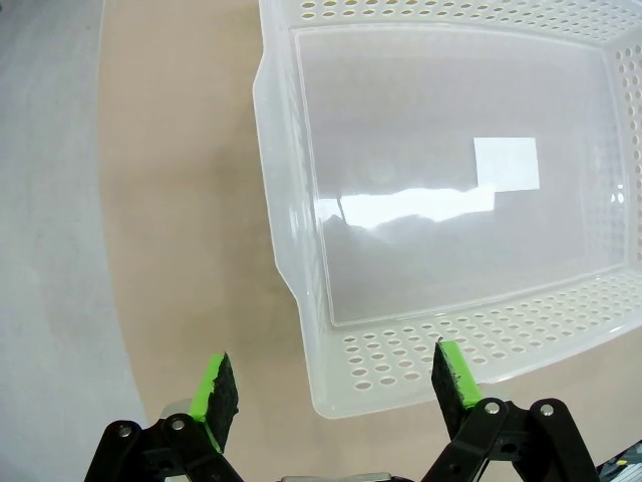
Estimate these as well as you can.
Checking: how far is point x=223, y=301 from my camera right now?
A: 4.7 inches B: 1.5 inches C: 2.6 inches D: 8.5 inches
D
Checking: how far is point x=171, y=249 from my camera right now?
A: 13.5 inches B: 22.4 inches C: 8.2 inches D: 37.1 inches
C
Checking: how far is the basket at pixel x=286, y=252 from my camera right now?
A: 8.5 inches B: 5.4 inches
B
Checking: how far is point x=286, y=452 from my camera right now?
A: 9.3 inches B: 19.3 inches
A
